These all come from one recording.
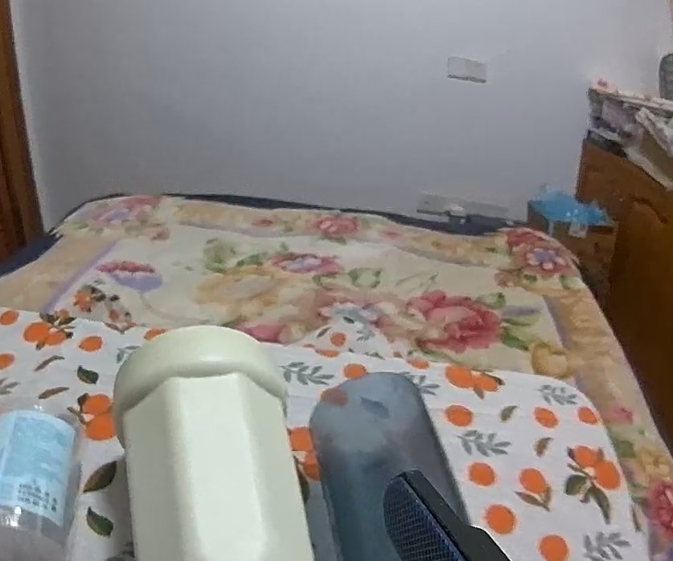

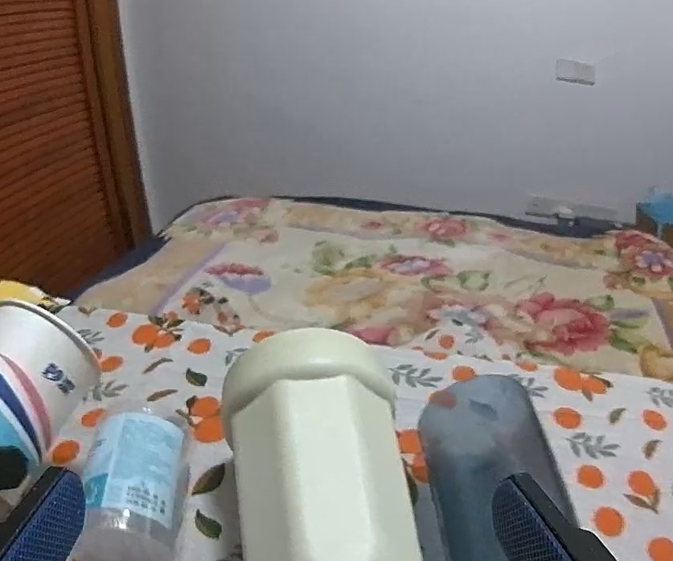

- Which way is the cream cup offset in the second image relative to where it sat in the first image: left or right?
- Right.
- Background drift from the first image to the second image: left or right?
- Right.
